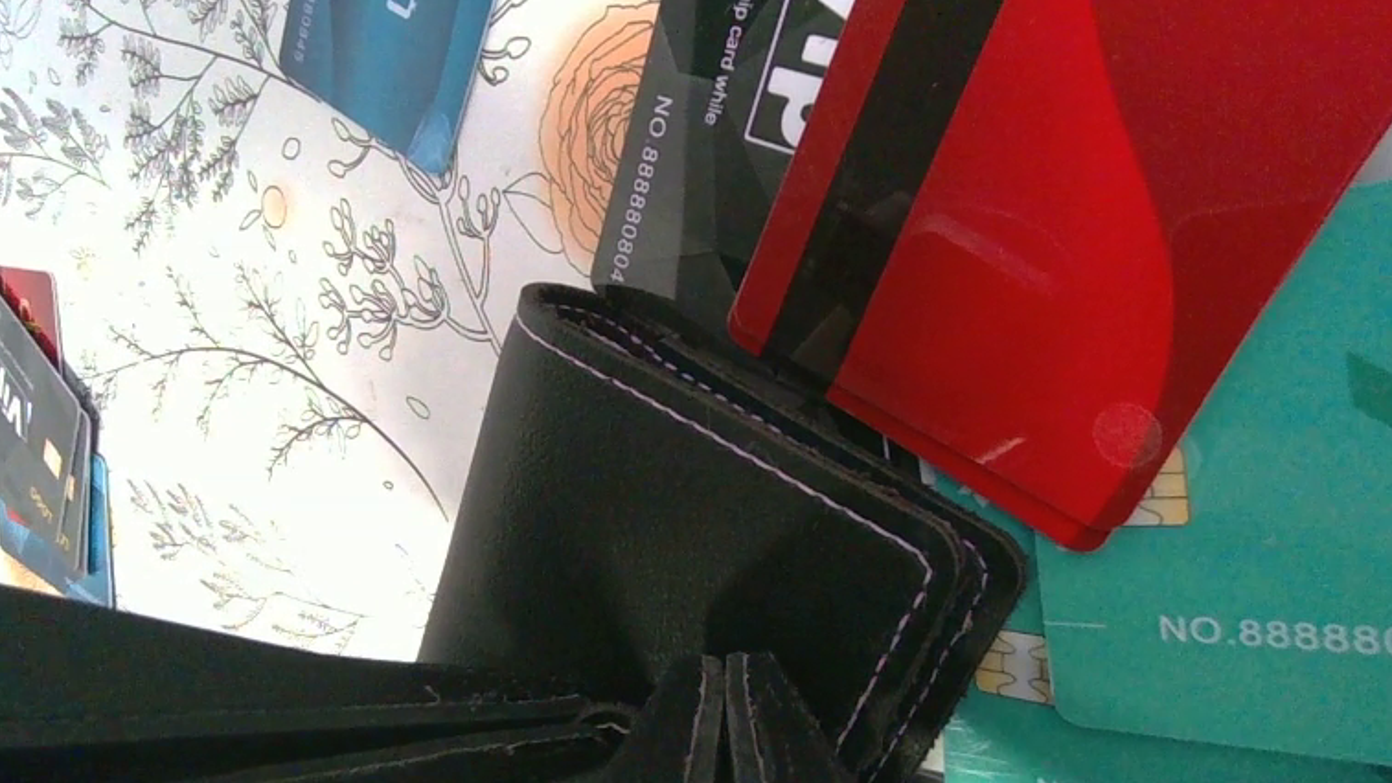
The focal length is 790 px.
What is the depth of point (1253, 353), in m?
0.076
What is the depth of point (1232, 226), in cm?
7.6
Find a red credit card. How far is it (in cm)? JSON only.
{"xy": [1093, 133], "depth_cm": 8.1}
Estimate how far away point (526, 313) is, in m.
0.107
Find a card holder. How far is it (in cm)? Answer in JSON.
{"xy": [681, 528], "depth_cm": 9.7}
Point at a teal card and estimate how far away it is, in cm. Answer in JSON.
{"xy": [1293, 614], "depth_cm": 7.7}
